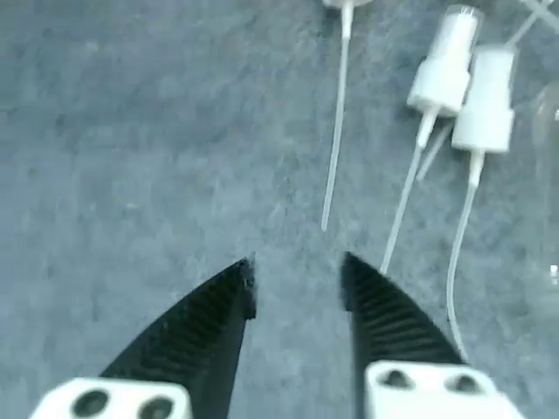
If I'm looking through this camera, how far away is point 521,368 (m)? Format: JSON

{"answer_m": 0.199}

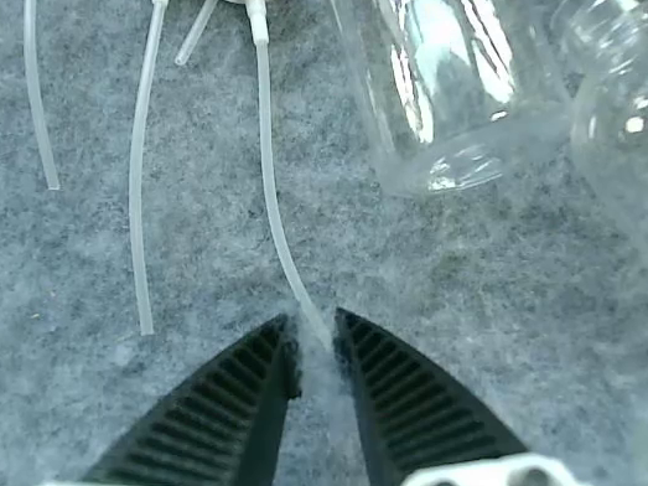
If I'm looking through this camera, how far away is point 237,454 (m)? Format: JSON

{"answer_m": 0.088}

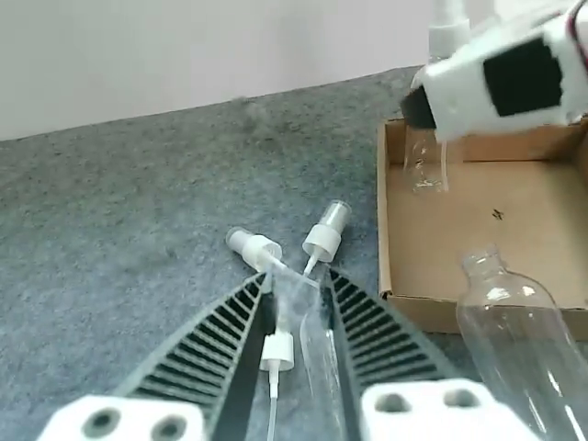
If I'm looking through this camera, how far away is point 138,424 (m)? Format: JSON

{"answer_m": 0.073}

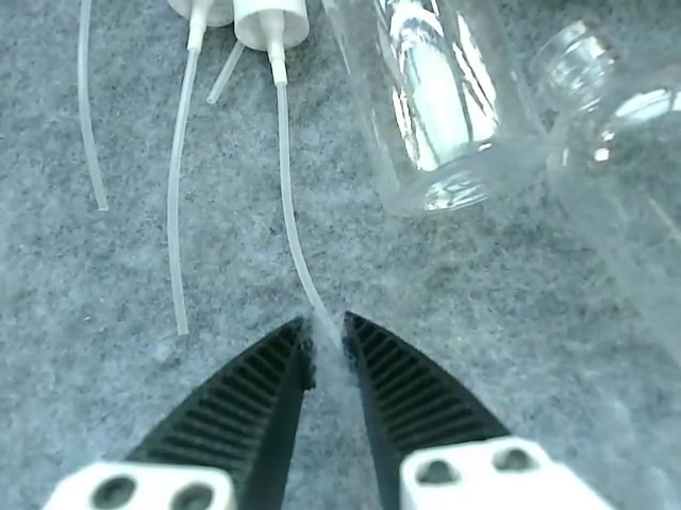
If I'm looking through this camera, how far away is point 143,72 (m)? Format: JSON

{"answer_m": 0.173}

